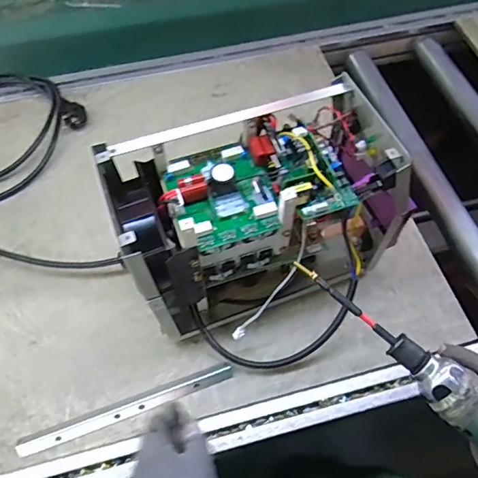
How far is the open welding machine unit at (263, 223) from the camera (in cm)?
52.7
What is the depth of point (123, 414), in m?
0.529
